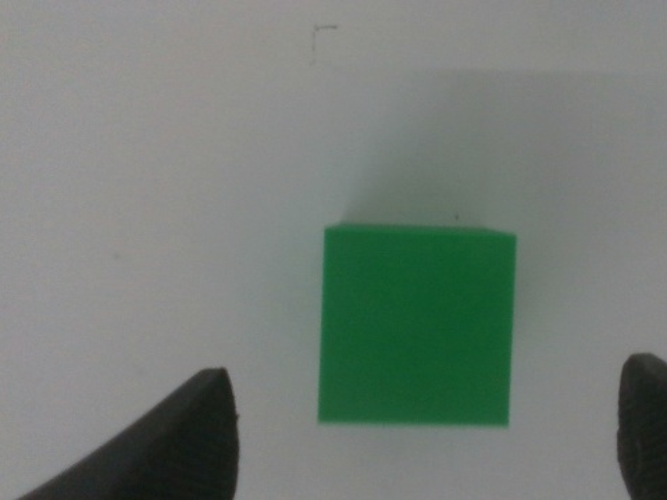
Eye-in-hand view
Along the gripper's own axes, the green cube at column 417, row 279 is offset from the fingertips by 0 inches to the left, 0 inches up and 2 inches forward.
